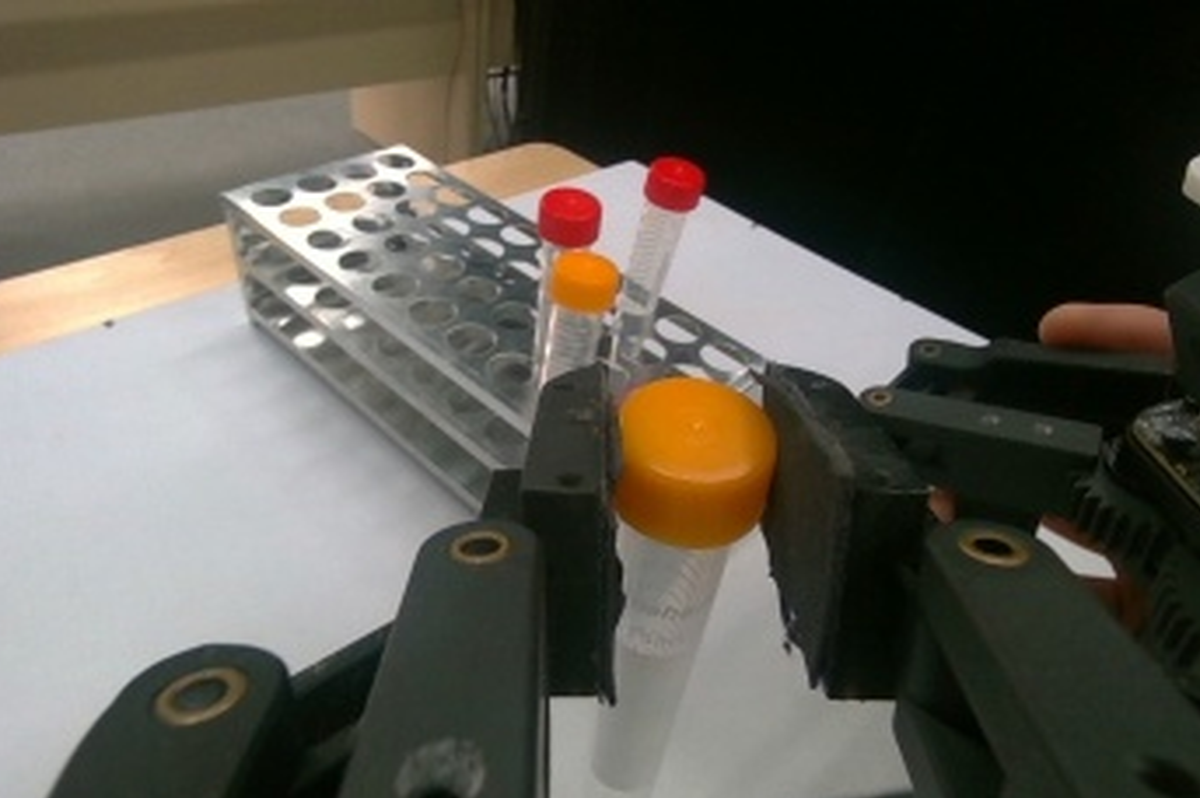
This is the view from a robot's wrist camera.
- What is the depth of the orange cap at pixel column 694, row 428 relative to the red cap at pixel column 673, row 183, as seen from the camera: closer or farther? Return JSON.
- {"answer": "closer"}
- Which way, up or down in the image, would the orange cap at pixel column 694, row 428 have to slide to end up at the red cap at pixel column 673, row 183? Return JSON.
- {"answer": "up"}
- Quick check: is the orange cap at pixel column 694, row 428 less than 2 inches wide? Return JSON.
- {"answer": true}
